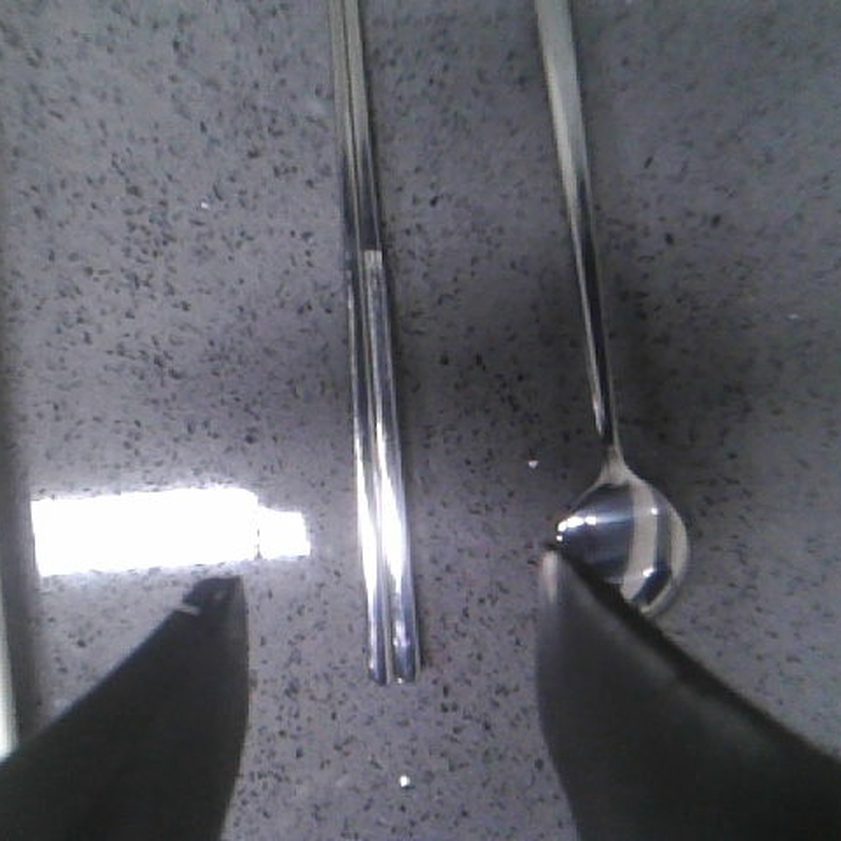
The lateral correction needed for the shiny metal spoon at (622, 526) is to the right.
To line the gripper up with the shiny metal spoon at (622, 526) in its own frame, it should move 0.061 metres to the right and 0.042 metres down.
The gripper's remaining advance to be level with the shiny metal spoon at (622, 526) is 0.108 metres.
